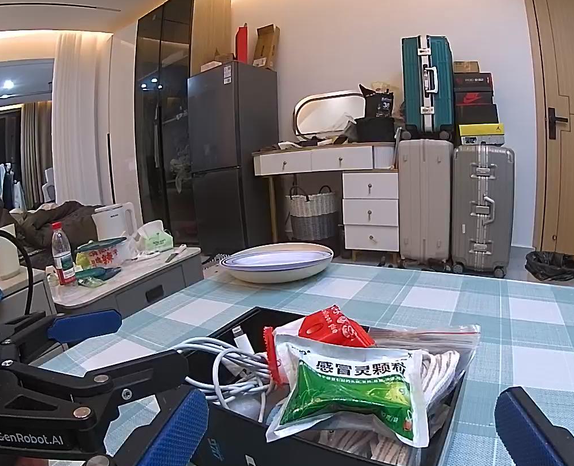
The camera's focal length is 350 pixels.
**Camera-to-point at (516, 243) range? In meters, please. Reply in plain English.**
The point at (516, 243) sits 2.04 m from the camera.

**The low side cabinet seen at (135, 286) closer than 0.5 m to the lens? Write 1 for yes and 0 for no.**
0

